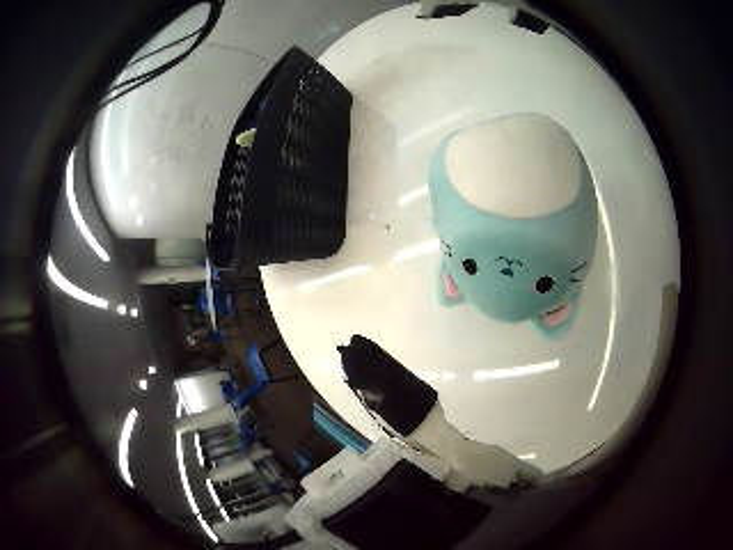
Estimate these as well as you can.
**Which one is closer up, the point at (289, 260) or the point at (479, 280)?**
the point at (479, 280)

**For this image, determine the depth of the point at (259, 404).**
312.2 cm

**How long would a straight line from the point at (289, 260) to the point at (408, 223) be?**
14.0 cm

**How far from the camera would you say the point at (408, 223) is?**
17.6 cm

